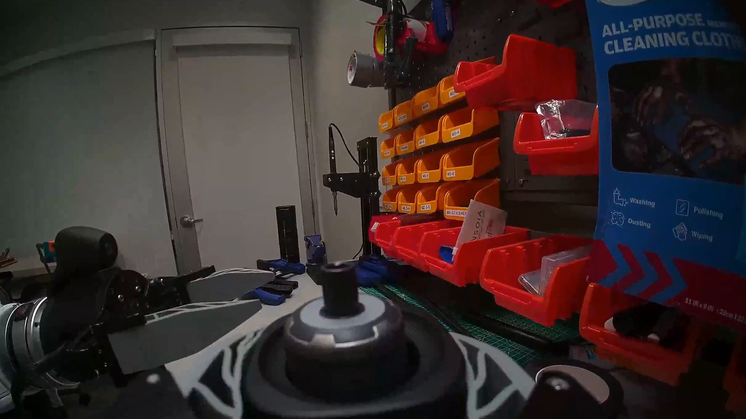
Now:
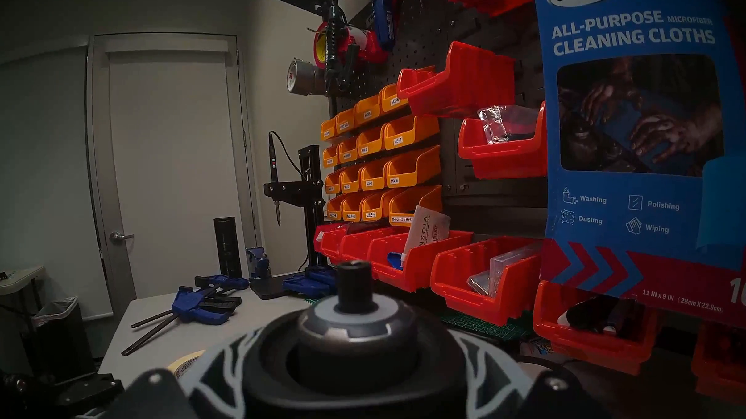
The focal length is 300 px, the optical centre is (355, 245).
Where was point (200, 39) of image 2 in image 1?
[264, 33]
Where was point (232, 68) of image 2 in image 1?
[295, 60]
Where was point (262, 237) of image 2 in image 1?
[320, 225]
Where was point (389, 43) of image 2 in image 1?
[447, 35]
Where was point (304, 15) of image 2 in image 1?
[364, 7]
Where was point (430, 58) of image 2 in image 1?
[490, 48]
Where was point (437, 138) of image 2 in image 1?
[496, 130]
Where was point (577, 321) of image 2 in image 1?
[621, 326]
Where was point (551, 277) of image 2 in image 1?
[599, 280]
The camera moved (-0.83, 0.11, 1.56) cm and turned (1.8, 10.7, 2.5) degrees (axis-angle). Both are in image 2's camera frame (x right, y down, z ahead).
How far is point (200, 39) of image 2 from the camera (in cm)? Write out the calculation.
Match in image 1: (264, 33)
Lens distortion: too large to triangulate
Estimated depth: about 202.9 cm
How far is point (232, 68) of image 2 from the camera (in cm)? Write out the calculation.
Match in image 1: (295, 60)
Lens distortion: too large to triangulate
Estimated depth: about 219.2 cm
